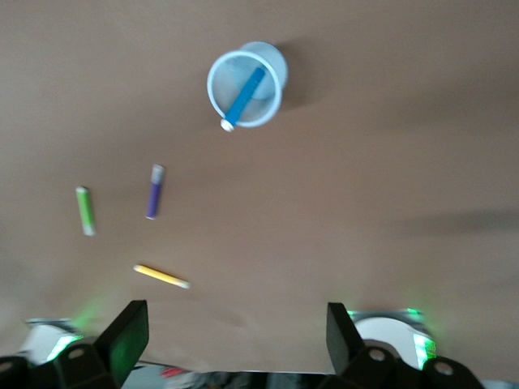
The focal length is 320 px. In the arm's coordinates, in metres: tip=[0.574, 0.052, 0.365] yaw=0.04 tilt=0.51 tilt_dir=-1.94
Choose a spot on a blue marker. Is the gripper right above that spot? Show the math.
Blue marker: pixel (228, 123)
Spot straight below the gripper: (303, 103)
Gap right in the image ≈ -0.082 m
Gap up in the image ≈ 0.004 m
Image right, in the arm's axes = (cos(yaw), sin(yaw)) = (cos(0.04), sin(0.04)) = (0.999, 0.040)
Image up, in the arm's axes = (-sin(yaw), cos(yaw)) = (-0.040, 0.999)
Move = gap right × image right + gap up × image up = -0.082 × (0.999, 0.040) + 0.004 × (-0.040, 0.999) = (-0.082, 0.001) m
Goal = tip + move = (0.574, 0.052) + (-0.082, 0.001) = (0.492, 0.053) m
Distance to move = √((-0.082)² + 0.001²) = 0.082 m
Lined up (within 0.02 m)? 0.082 ≥ 0.02, so no
